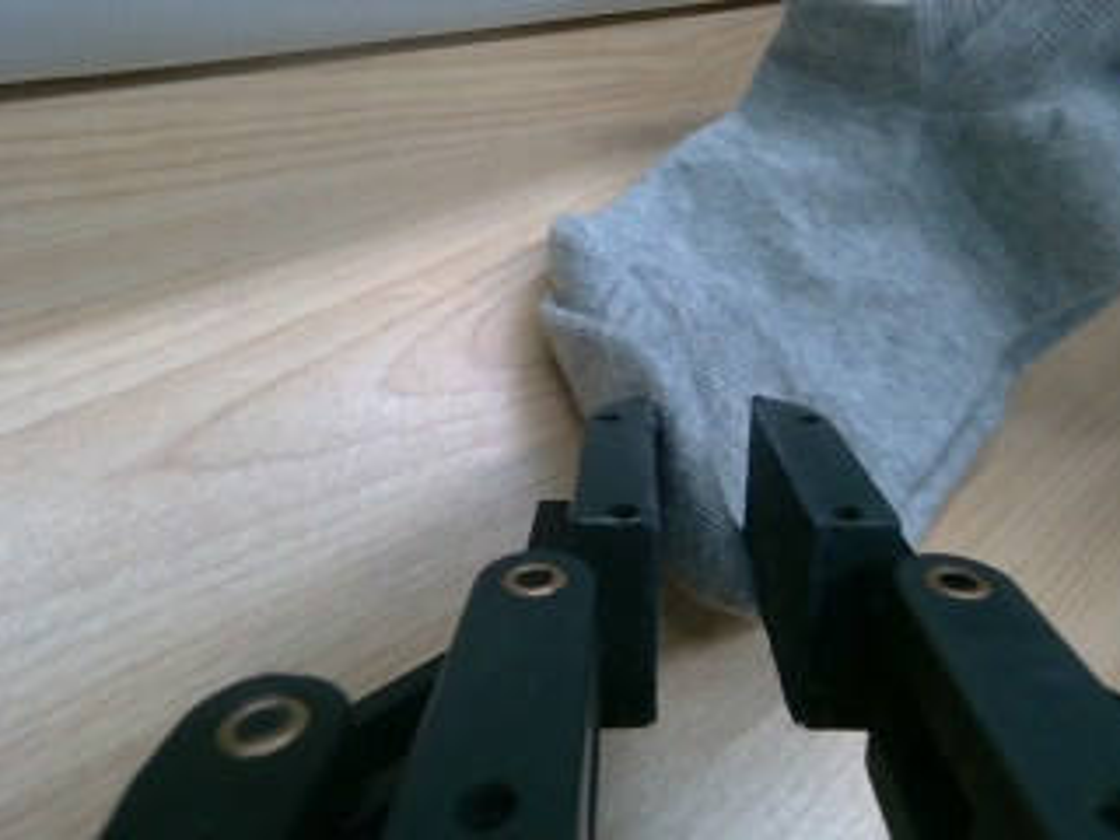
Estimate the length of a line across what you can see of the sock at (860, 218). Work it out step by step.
Real size: about 8.1 cm
Edge pixels: (747, 99), (1013, 378)
Size in the image = sqrt((1013 - 747)^2 + (378 - 99)^2) = 385 px
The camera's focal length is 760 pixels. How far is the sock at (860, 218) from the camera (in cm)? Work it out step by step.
Distance from the camera = focal length * real size / size in the image = 760 * 8.1 / 385 = 16.0 cm
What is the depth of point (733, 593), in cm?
9.7
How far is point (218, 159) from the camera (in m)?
0.125
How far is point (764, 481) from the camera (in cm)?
8.8
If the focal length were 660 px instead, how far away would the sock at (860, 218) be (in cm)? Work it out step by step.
Distance from the camera = focal length * real size / size in the image = 660 * 8.1 / 385 = 13.9 cm
